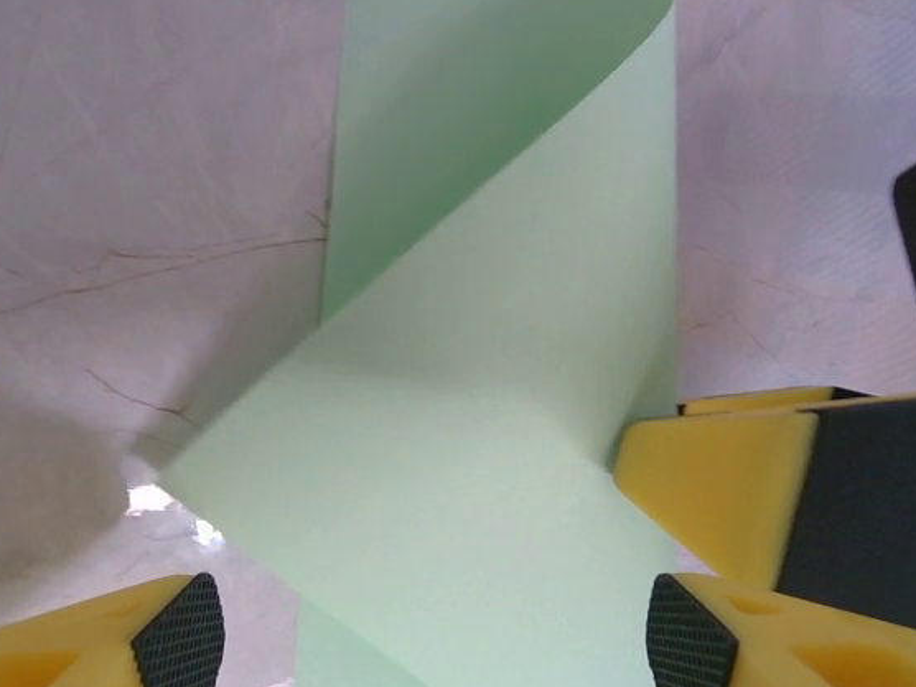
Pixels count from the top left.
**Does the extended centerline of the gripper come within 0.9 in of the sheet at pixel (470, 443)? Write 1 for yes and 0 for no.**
1

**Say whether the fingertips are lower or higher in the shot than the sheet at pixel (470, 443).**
The fingertips are lower in the shot.

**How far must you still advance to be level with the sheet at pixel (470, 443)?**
Roughly 4.8 cm ahead of the tips.

